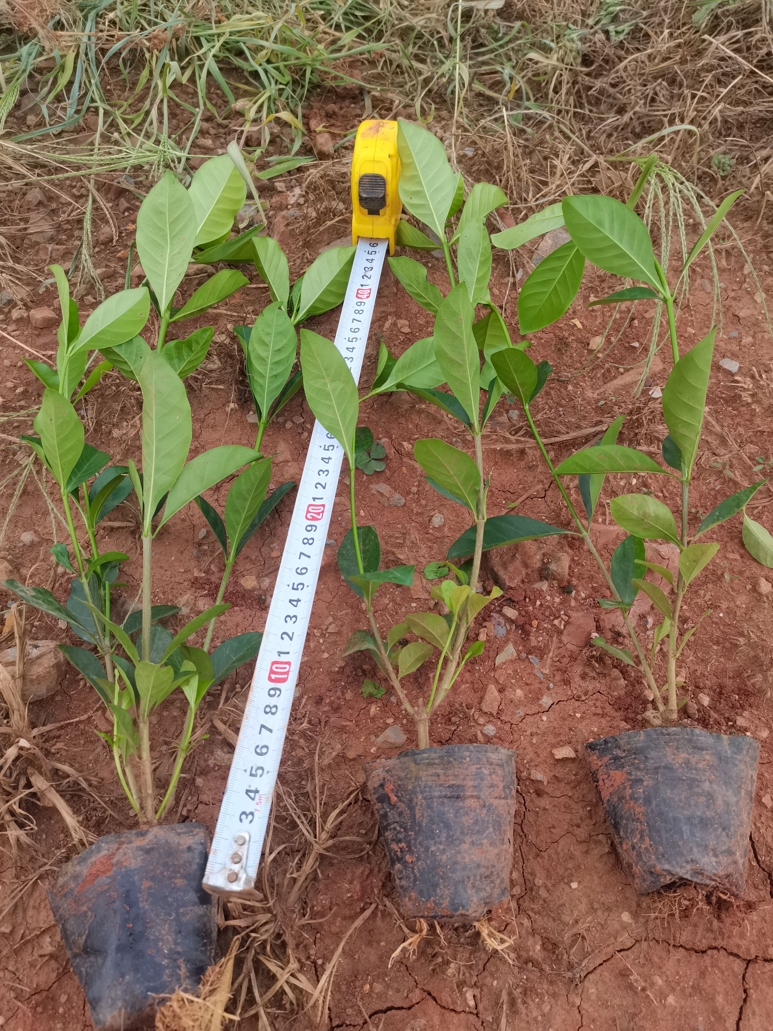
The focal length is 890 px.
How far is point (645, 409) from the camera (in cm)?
68.4
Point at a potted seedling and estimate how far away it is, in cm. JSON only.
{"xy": [136, 660], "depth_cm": 49.4}
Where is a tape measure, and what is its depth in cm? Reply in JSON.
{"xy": [302, 536], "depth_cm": 60.3}
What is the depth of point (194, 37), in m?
0.850
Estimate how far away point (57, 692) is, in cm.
58.2
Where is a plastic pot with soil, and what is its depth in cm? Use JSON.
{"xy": [678, 803], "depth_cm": 51.0}
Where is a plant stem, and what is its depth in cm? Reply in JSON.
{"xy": [600, 564], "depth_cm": 55.1}
